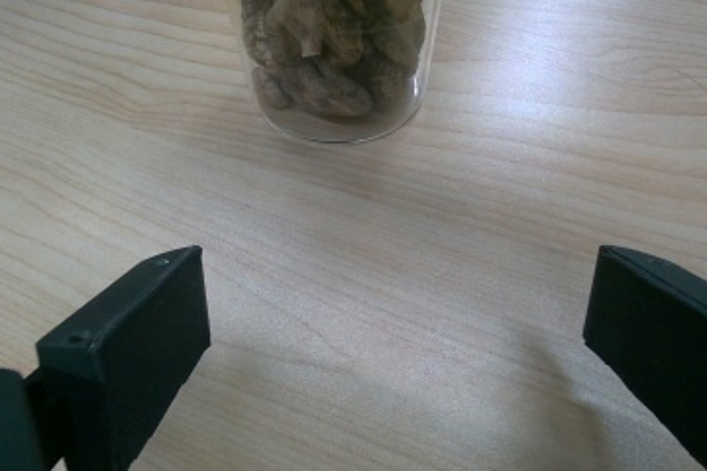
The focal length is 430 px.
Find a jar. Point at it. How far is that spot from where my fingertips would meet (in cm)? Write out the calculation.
Where the fingertips would meet: pixel (394, 260), depth ≈ 11.2 cm
Jar: pixel (336, 53), depth ≈ 11.8 cm
Ahead = object depth − fingertip depth = 11.8 − 11.2 = 0.6 cm
Right of the fingertips ≈ -1.5 cm
Down from the fingertips ≈ -5.7 cm
Straight-line distance = √(ahead² + right² + down²) = √(0.6² + (-1.5)² + (-5.7)²) = 5.9 cm
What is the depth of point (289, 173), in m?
0.137
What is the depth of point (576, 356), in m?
0.107
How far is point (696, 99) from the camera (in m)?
0.158
